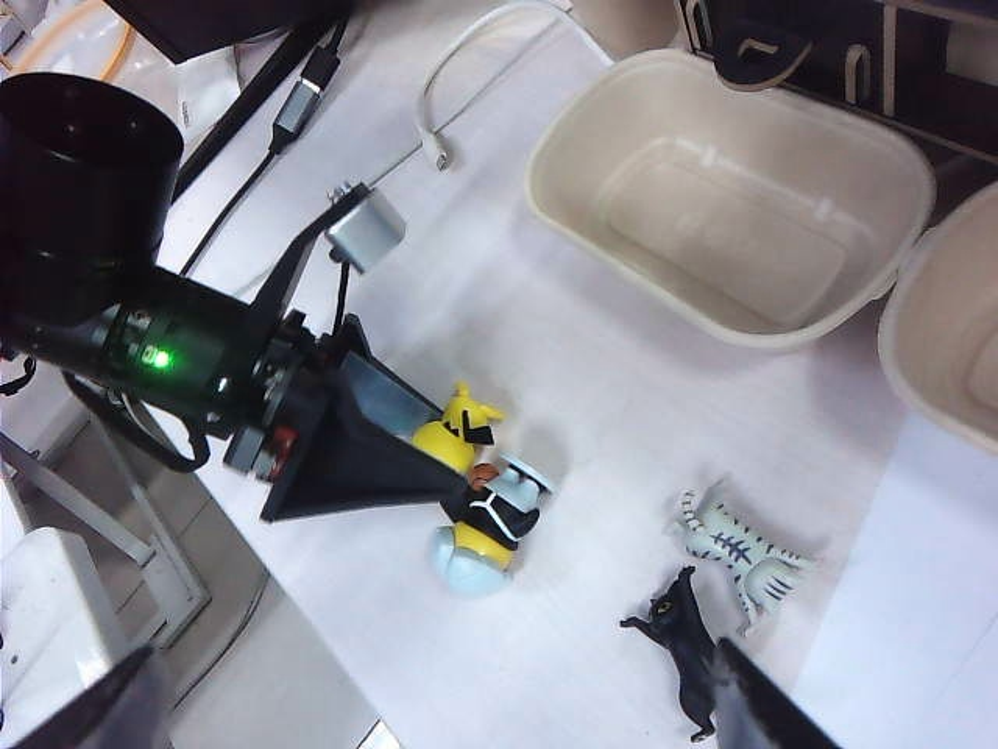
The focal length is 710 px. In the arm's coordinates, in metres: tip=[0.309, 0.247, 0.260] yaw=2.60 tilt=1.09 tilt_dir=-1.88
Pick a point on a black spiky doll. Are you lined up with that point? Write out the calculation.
Black spiky doll: pixel (686, 640)
Going straight down, the gripper lands at: (720, 721)
Gap right in the image: about -0.007 m
Gap up in the image: about 0.029 m
Image right, in the arm's axes = (cos(yaw), sin(yaw)) = (cos(2.60), sin(2.60)) = (-0.857, 0.516)
Image up, in the arm's axes = (-sin(yaw), cos(yaw)) = (-0.516, -0.857)
Move = gap right * image right + gap up * image up = -0.007 * (-0.857, 0.516) + 0.029 * (-0.516, -0.857) = (-0.009, -0.028) m
Target = tip + move = (0.309, 0.247) + (-0.009, -0.028) = (0.300, 0.219) m
Length of the move = sqrt((-0.009)^2 + (-0.028)^2) = 0.029 m
Lined up (within 0.02 m)? 0.029 >= 0.02, so no
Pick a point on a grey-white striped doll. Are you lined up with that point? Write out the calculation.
Grey-white striped doll: pixel (736, 554)
Going straight down, the gripper lands at: (720, 721)
Gap right in the image: about 0.016 m
Gap up in the image: about 0.061 m
Image right, in the arm's axes = (cos(yaw), sin(yaw)) = (cos(2.60), sin(2.60)) = (-0.857, 0.516)
Image up, in the arm's axes = (-sin(yaw), cos(yaw)) = (-0.516, -0.857)
Move = gap right * image right + gap up * image up = 0.016 * (-0.857, 0.516) + 0.061 * (-0.516, -0.857) = (-0.045, -0.044) m
Target = tip + move = (0.309, 0.247) + (-0.045, -0.044) = (0.264, 0.203) m
Length of the move = sqrt((-0.045)^2 + (-0.044)^2) = 0.063 m
Lined up (within 0.02 m)? 0.063 >= 0.02, so no
